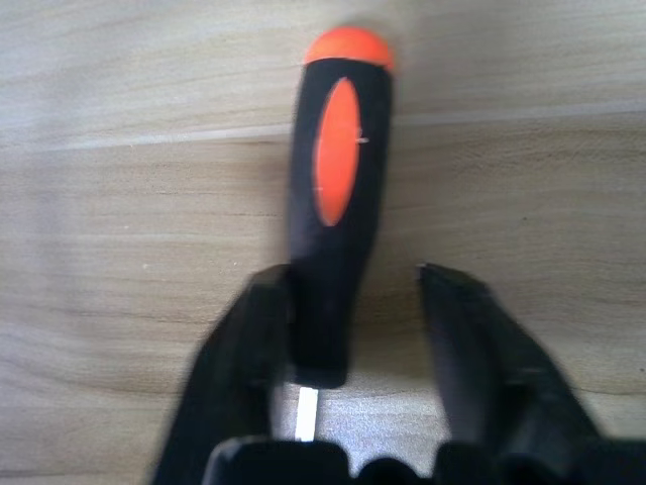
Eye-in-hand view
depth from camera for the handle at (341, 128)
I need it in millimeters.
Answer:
98 millimeters.
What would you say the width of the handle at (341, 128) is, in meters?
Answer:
Somewhere near 0.025 meters.
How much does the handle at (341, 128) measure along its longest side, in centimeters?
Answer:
I'd say 9.5 centimeters.
